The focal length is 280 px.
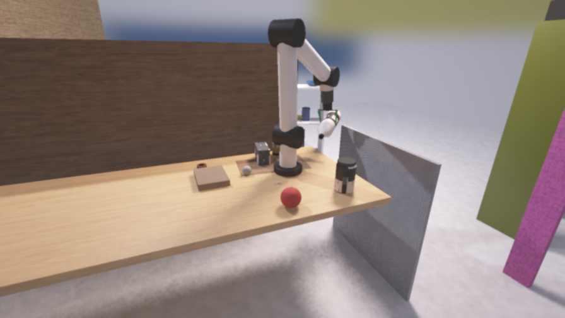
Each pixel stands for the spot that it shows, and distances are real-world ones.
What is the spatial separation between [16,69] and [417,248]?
2013mm

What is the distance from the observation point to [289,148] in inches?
49.45

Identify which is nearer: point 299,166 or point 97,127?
point 299,166

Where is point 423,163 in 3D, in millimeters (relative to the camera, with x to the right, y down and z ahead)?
(615, 18, 1205)

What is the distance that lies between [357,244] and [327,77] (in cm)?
104.3

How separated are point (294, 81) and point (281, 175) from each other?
0.423m

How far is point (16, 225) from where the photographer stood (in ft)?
2.984

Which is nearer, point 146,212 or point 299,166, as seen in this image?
point 146,212

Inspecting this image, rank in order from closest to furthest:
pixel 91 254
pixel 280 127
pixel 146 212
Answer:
pixel 91 254 < pixel 146 212 < pixel 280 127

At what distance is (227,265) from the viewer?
5.373 ft

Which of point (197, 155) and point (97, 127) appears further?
point (197, 155)

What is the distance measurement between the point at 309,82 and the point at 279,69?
3.985ft

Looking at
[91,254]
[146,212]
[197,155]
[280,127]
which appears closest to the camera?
[91,254]

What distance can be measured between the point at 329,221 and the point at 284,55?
4.471 ft

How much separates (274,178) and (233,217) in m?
0.349

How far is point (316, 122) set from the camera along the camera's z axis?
7.938 feet

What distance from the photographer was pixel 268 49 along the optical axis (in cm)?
164.2

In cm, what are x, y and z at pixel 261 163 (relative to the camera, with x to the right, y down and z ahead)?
(-10.7, 2.4, 140.0)

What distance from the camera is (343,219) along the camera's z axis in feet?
6.135

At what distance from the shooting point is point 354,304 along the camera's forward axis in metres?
1.397

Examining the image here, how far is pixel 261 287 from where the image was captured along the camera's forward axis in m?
1.492

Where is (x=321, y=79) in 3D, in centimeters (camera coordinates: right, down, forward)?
(20.9, -41.9, 146.2)

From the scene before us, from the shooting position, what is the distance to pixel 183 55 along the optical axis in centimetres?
148.1
